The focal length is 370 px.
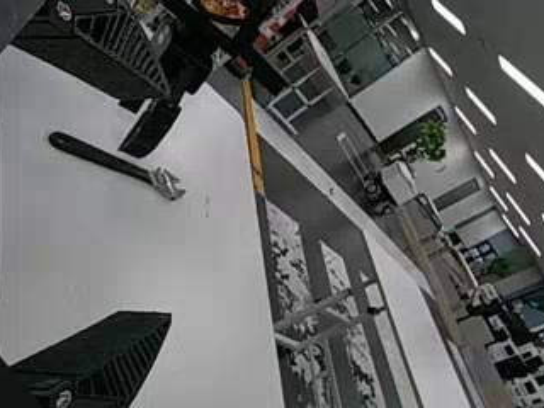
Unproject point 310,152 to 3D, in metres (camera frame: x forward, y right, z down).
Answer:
(4.303, 0.454, -0.607)

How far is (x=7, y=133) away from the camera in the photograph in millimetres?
407

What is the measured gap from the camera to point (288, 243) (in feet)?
8.42

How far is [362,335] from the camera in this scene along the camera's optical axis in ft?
9.22

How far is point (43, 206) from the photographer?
15.48 inches

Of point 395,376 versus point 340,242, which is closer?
point 395,376

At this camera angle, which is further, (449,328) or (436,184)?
(436,184)

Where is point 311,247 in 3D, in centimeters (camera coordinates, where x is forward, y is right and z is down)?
(286.9, 31.6, 33.8)

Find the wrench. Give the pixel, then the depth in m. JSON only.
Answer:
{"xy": [106, 158], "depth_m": 0.489}

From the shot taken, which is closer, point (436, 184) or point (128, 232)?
point (128, 232)

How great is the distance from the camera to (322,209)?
11.695 ft

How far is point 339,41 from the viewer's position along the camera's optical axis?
7023 millimetres

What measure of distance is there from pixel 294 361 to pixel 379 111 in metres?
6.49

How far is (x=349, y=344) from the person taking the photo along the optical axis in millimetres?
2541

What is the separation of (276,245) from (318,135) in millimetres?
3093

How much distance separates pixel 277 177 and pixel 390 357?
70.59 inches

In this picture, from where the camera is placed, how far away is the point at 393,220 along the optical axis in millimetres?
6631

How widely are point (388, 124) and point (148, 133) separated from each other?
769.5 cm
